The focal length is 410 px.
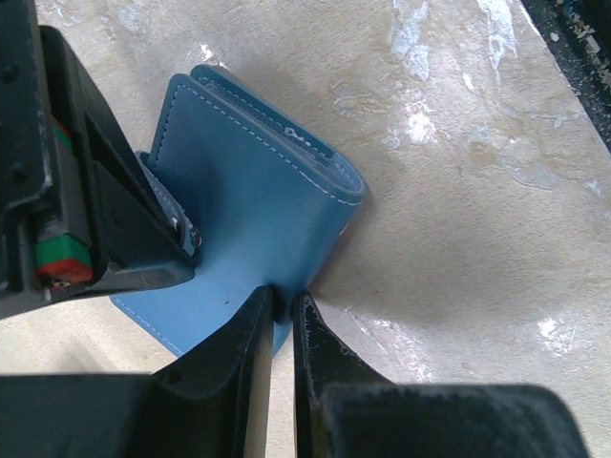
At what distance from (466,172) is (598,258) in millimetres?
44

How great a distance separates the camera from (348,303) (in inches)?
5.93

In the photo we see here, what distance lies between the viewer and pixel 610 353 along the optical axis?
122 mm

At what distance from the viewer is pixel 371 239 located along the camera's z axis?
0.140 m

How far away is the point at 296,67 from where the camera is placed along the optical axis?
13.3cm

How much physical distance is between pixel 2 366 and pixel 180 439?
0.946 ft

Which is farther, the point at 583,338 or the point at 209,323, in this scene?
the point at 209,323

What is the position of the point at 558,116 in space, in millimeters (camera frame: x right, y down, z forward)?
(69, -30, 111)

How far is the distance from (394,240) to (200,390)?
8.9cm

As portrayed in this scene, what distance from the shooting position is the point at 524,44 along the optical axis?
4.28 inches

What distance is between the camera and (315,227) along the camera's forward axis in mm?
131

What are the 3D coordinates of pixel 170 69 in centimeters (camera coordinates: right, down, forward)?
(-5.0, -5.9, 15.1)

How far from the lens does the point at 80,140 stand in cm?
7.8

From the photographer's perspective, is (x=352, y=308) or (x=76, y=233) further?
(x=352, y=308)

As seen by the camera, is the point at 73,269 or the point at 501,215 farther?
the point at 501,215

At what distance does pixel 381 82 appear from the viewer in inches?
4.92

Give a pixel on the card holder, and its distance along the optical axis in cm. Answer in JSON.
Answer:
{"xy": [267, 200], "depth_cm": 13.5}

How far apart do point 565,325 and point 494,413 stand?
0.376 ft
